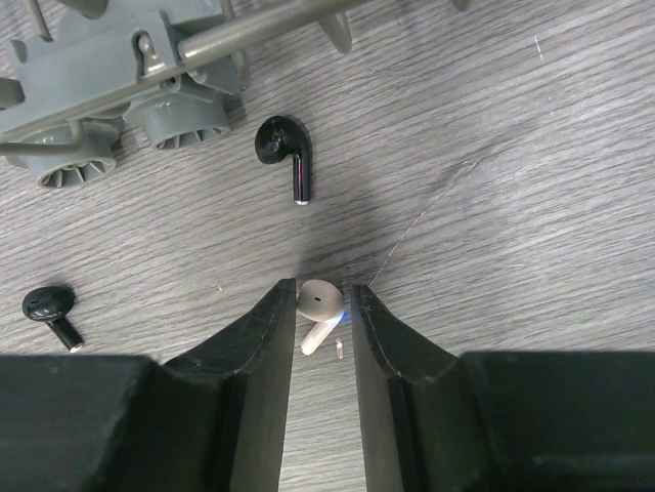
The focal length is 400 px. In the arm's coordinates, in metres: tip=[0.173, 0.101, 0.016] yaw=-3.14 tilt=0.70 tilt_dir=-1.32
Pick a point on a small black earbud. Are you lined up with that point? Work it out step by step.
Small black earbud: pixel (46, 304)
Where the gripper would land, going straight down: (321, 293)
Error right in the image ≈ -0.118 m
Error up in the image ≈ -0.012 m
Image right, in the arm's axes = (cos(yaw), sin(yaw)) = (cos(-3.14), sin(-3.14)) = (-1.000, -0.002)
Image up, in the arm's axes = (-sin(yaw), cos(yaw)) = (0.002, -1.000)
Move = error right * image right + error up * image up = -0.118 * (-1.000, -0.002) + (-0.012) * (0.002, -1.000) = (0.118, 0.012) m
Goal = tip + move = (0.173, 0.101) + (0.118, 0.012) = (0.291, 0.113) m
Length of the move = sqrt(0.118^2 + 0.012^2) = 0.119 m
Lined up (within 0.02 m)? 0.119 >= 0.02, so no
